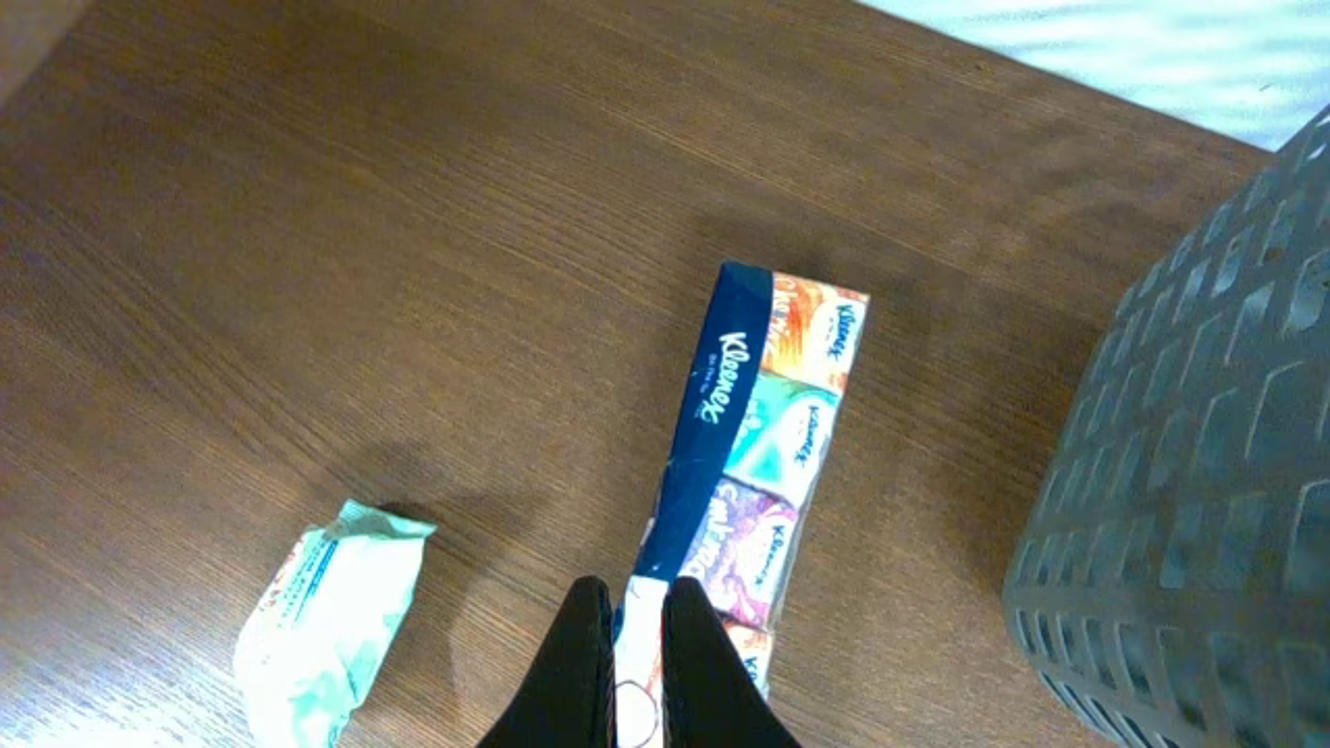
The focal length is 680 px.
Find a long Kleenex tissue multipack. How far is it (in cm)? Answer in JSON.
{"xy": [782, 325], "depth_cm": 31.5}
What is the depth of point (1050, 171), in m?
0.393
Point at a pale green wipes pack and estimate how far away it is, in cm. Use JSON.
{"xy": [325, 620], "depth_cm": 30.5}
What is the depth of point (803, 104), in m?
0.415
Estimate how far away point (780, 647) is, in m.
0.330
